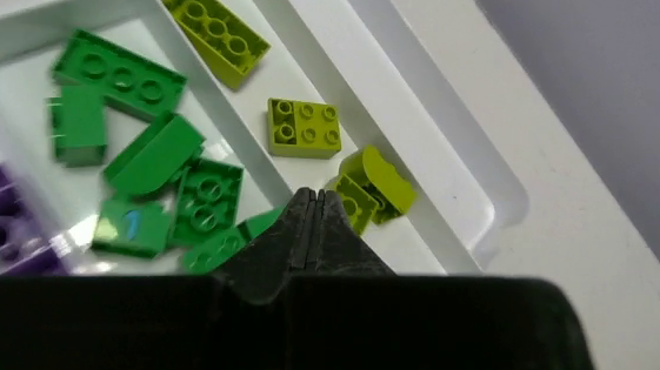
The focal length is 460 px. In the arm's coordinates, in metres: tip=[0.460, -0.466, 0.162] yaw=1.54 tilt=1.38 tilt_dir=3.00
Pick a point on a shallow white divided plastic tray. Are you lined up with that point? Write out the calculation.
Shallow white divided plastic tray: pixel (345, 51)
Where the gripper would land if lowered vertically: (211, 272)
Gap right in the picture ≈ 0.079 m
Gap up in the picture ≈ 0.176 m
Picture right, in the arm's axes = (cos(yaw), sin(yaw)) = (cos(1.54), sin(1.54)) = (0.031, 1.000)
Picture up, in the arm's axes = (-sin(yaw), cos(yaw)) = (-1.000, 0.031)
Move = gap right * picture right + gap up * picture up = 0.079 * (0.031, 1.000) + 0.176 * (-1.000, 0.031) = (-0.174, 0.084) m
Goal = tip + move = (0.460, -0.466) + (-0.174, 0.084) = (0.286, -0.382) m
Length of the move = sqrt((-0.174)^2 + 0.084^2) = 0.193 m
Lined up (within 0.02 m)? 0.193 >= 0.02, so no
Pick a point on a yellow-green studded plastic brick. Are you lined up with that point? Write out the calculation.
Yellow-green studded plastic brick: pixel (230, 47)
Where the gripper would land if lowered vertically: (211, 272)
Gap right in the picture ≈ -0.011 m (measured in the arm's xy plane; from this camera angle, the point appears right of the landing spot)
Gap up in the picture ≈ 0.136 m
Picture right, in the arm's axes = (cos(yaw), sin(yaw)) = (cos(1.54), sin(1.54)) = (0.031, 1.000)
Picture up, in the arm's axes = (-sin(yaw), cos(yaw)) = (-1.000, 0.031)
Move = gap right * picture right + gap up * picture up = -0.011 * (0.031, 1.000) + 0.136 * (-1.000, 0.031) = (-0.136, -0.007) m
Goal = tip + move = (0.460, -0.466) + (-0.136, -0.007) = (0.324, -0.473) m
Length of the move = sqrt((-0.136)^2 + (-0.007)^2) = 0.136 m
Lined up (within 0.02 m)? 0.136 >= 0.02, so no
